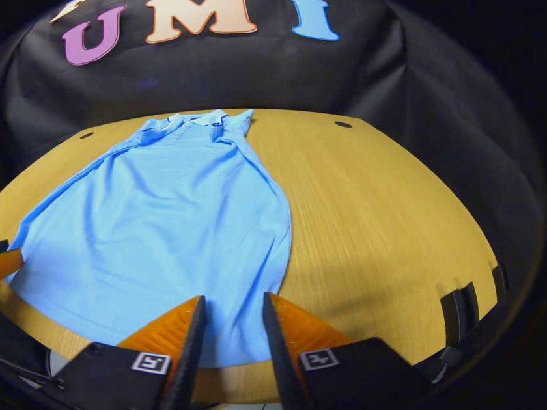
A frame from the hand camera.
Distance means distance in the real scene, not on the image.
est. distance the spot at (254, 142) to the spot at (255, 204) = 200 mm.
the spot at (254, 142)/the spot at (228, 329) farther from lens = The spot at (254, 142).
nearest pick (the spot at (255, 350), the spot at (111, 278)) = The spot at (255, 350).
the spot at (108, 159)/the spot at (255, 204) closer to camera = The spot at (255, 204).
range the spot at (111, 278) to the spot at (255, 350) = 146 mm.
